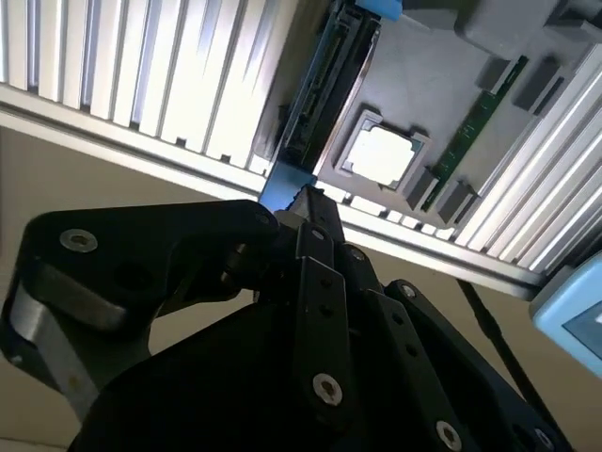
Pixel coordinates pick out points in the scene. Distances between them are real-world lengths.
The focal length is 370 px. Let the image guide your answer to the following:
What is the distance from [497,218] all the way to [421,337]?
0.994ft

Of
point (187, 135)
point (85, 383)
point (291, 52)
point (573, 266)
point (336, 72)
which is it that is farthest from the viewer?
point (573, 266)

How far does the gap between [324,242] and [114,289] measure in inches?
2.67

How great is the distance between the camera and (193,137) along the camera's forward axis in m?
0.320

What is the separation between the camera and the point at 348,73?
0.149 meters

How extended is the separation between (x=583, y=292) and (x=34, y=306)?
17.44 inches

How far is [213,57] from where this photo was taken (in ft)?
0.939

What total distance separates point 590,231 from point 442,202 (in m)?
0.167

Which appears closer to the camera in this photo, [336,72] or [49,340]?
[49,340]

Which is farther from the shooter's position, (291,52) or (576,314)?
(576,314)

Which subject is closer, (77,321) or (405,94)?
(77,321)

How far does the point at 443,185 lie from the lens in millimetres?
305

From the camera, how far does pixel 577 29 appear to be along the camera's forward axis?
9.60 inches

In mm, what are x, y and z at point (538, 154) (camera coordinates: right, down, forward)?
(212, -61, 327)

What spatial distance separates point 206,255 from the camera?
0.101 meters

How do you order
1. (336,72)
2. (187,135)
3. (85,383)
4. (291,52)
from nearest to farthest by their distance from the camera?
1. (85,383)
2. (336,72)
3. (291,52)
4. (187,135)

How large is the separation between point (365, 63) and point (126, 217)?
0.110 metres

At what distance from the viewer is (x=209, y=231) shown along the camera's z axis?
9.7 cm

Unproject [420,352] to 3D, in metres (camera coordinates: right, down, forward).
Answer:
(0.028, 0.029, 0.085)

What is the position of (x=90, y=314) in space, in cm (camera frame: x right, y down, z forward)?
(-3.8, 1.6, 6.7)

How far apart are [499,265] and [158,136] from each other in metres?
0.358

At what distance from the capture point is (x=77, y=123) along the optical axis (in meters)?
0.315

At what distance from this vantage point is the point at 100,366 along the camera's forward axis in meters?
0.064
